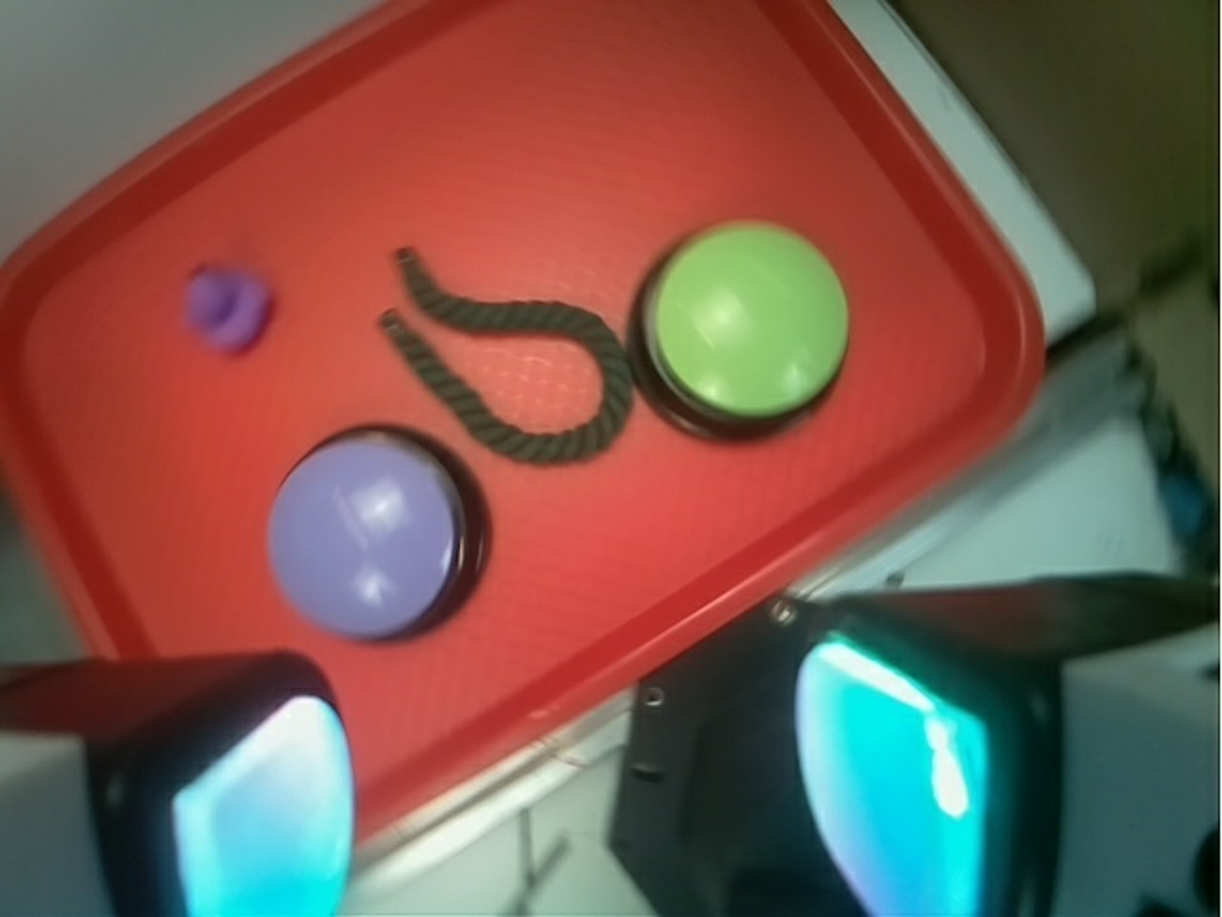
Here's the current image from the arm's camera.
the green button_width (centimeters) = 7.4
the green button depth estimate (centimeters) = 22.8
